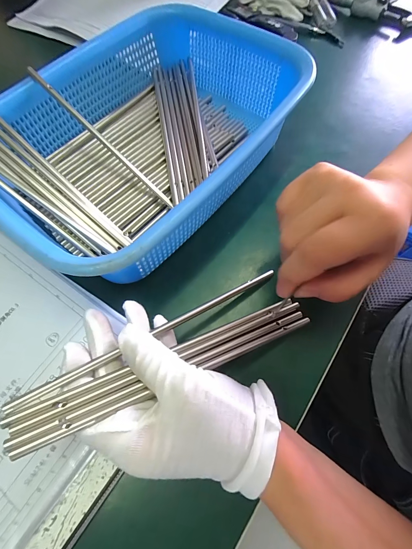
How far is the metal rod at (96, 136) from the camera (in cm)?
23.9
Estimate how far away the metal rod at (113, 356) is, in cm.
18.5
